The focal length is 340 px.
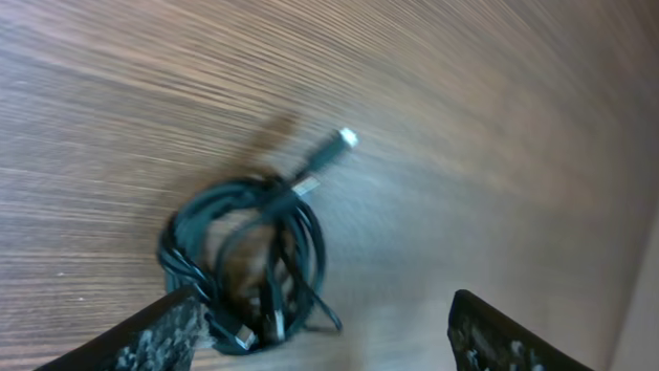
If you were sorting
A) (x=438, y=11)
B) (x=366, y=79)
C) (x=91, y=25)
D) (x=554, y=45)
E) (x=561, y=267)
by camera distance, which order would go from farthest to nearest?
1. (x=561, y=267)
2. (x=554, y=45)
3. (x=438, y=11)
4. (x=366, y=79)
5. (x=91, y=25)

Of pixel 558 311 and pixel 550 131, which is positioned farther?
pixel 558 311

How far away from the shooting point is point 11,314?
14.4 cm

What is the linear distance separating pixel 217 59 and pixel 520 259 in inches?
14.52

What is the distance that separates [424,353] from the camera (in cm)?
31.1

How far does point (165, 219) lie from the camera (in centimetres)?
17.0

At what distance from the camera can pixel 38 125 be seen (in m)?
0.137

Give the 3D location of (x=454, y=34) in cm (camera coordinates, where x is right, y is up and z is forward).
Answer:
(9.5, 11.5, 25.7)

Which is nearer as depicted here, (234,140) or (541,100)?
(234,140)

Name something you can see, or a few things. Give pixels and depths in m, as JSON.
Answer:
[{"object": "silvery-tipped plug", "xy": [348, 136], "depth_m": 0.192}]

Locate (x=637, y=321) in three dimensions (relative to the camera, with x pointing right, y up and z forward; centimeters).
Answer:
(57.8, -25.5, 63.2)

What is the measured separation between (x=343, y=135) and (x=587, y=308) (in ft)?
1.827

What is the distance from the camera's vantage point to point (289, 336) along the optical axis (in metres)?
0.218

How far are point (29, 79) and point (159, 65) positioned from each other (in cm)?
4.8

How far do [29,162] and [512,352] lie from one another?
7.06 inches

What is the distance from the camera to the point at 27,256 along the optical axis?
0.470 ft

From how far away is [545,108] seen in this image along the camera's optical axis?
34.7cm

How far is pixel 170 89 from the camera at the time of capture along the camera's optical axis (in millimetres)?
161
